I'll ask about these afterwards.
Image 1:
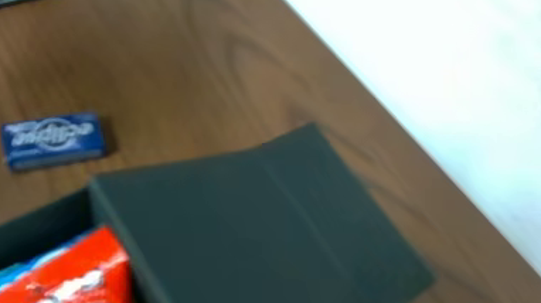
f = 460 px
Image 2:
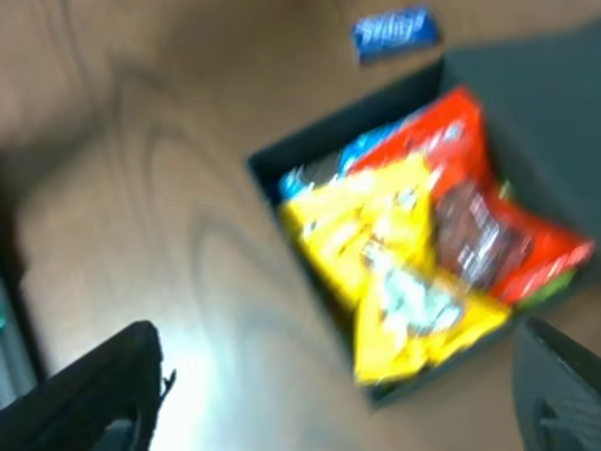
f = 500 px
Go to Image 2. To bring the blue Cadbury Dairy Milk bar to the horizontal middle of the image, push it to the left.
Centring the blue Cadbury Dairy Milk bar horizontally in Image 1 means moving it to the right.
